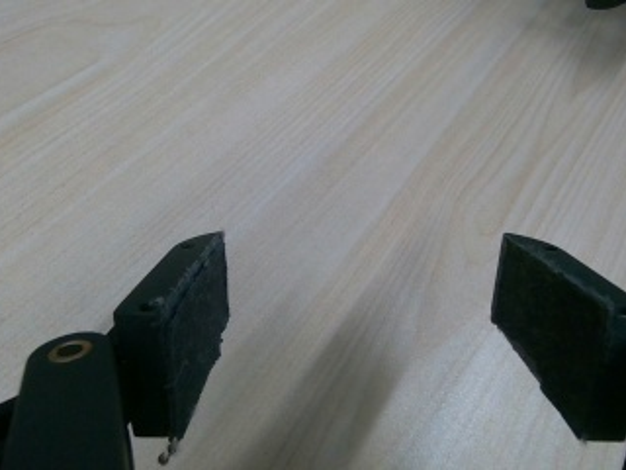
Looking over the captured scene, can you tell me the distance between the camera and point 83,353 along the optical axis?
65mm

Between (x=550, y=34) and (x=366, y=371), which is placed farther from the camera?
(x=550, y=34)

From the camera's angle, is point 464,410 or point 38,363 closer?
point 38,363

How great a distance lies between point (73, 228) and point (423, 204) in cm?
11.9

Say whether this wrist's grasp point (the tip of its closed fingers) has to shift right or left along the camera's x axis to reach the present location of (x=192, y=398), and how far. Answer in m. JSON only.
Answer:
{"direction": "left", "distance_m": 0.035}

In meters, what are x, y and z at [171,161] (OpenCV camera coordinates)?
(-0.050, -0.026, 0.151)

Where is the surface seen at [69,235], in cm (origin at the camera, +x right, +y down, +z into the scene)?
(-7.6, 0.0, 13.3)

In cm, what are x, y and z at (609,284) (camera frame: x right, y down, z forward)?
(5.2, 0.9, 7.2)

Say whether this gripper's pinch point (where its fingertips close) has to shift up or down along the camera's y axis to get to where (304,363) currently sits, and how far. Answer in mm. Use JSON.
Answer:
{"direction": "down", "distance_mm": 30}

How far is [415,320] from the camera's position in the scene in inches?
5.40

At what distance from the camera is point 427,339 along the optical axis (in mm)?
135

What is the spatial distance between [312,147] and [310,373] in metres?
0.083

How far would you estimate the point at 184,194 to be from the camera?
0.146m

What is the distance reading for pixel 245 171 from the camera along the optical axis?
15.4 centimetres

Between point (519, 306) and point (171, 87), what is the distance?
0.145 meters

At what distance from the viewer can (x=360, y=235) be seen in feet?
0.487

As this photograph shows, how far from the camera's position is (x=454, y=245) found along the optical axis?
152 mm

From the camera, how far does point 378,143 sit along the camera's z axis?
169 millimetres

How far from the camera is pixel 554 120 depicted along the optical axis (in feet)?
0.627

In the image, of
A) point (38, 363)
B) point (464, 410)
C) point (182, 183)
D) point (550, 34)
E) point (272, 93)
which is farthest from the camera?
point (550, 34)

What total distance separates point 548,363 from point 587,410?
0.037 feet

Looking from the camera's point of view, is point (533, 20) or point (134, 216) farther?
point (533, 20)

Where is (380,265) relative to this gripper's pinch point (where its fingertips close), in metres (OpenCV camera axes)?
(0.010, 0.003, 0.031)

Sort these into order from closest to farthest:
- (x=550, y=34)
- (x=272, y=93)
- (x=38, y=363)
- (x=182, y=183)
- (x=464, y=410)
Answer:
(x=38, y=363) → (x=464, y=410) → (x=182, y=183) → (x=272, y=93) → (x=550, y=34)

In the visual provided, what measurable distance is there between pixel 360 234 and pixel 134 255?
0.074m

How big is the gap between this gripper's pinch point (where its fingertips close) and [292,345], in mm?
35

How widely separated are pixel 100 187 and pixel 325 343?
90 mm
